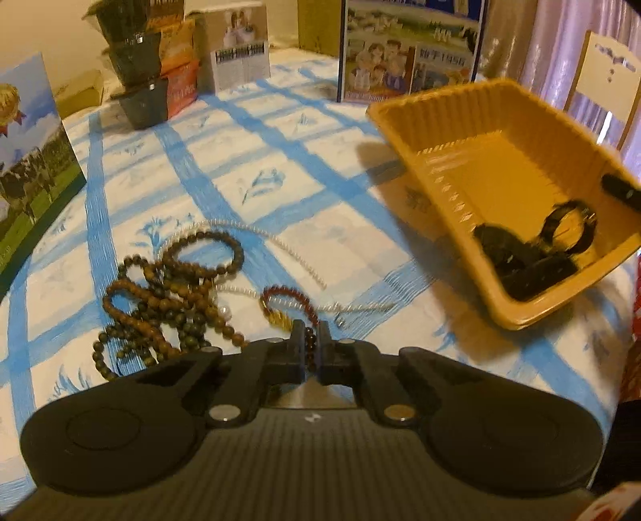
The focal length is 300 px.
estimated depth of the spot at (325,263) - 21.9 cm.
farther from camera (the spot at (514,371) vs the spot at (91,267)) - The spot at (91,267).
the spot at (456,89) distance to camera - 27.9 cm.
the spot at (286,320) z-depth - 18.8 cm.
